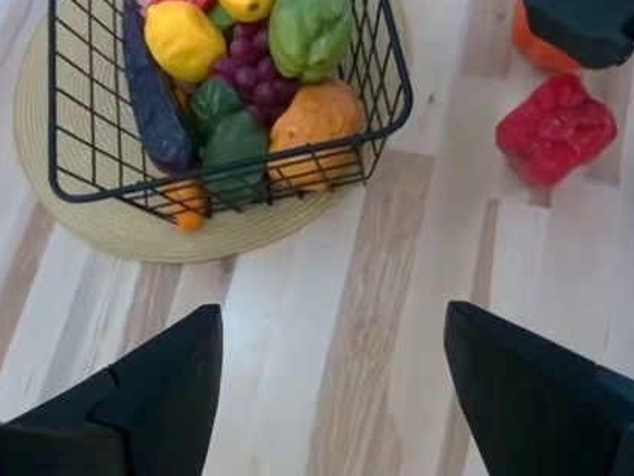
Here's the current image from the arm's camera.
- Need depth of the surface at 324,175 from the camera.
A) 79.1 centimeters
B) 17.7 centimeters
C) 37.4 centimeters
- C
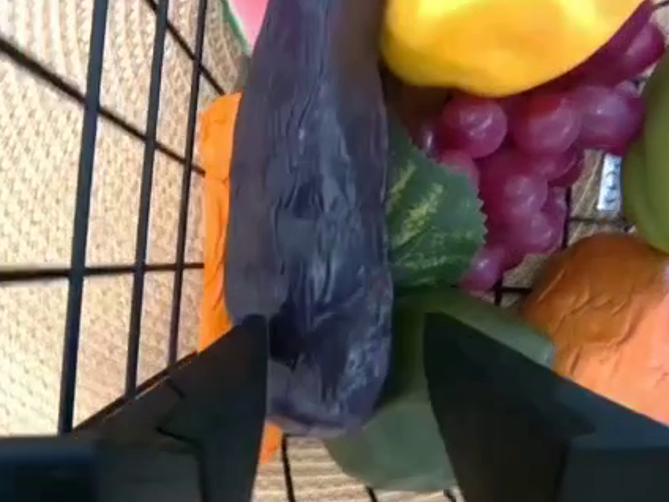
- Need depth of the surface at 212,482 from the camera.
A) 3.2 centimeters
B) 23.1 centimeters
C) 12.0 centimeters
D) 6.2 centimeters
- D
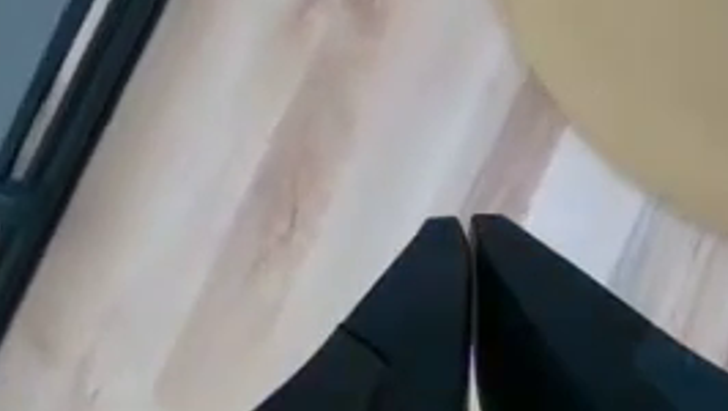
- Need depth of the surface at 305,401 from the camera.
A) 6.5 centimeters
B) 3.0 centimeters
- A
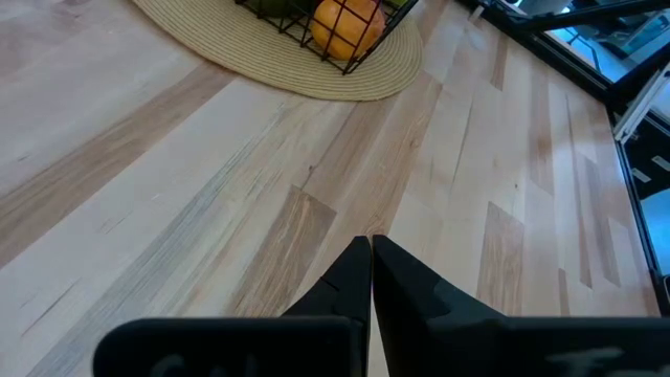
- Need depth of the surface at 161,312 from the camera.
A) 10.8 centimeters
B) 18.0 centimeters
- B
